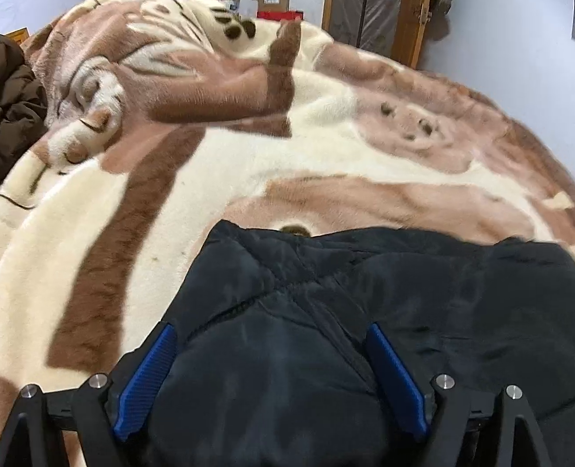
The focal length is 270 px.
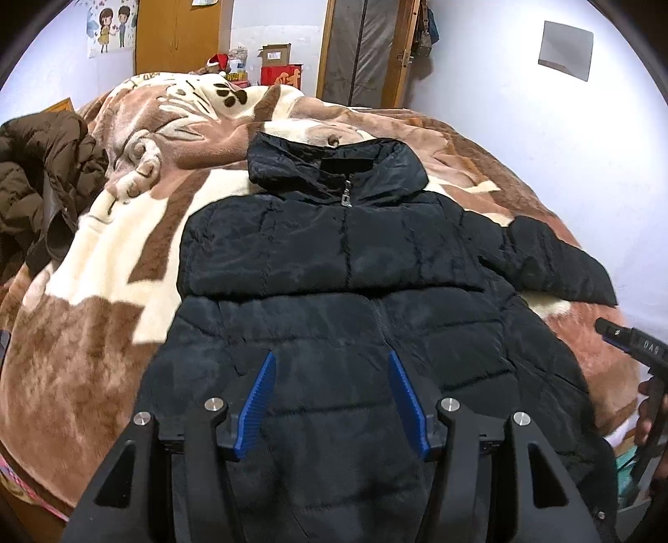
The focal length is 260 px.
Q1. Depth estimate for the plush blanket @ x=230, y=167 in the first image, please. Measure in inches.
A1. 11.4 inches

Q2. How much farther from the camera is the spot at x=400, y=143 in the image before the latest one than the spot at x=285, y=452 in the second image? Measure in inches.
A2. 8.5 inches

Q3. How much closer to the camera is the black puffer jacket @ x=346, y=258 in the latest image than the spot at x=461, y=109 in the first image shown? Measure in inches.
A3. 9.4 inches

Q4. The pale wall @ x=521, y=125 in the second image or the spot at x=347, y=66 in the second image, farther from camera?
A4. The spot at x=347, y=66 in the second image

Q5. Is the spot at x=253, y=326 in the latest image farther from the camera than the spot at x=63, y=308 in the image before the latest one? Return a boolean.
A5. True

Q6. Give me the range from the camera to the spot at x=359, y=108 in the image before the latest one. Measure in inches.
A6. 16.5 inches

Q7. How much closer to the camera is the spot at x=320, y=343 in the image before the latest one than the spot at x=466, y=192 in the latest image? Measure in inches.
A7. 16.7 inches

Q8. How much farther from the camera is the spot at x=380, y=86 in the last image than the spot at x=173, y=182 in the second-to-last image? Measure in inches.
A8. 82.6 inches

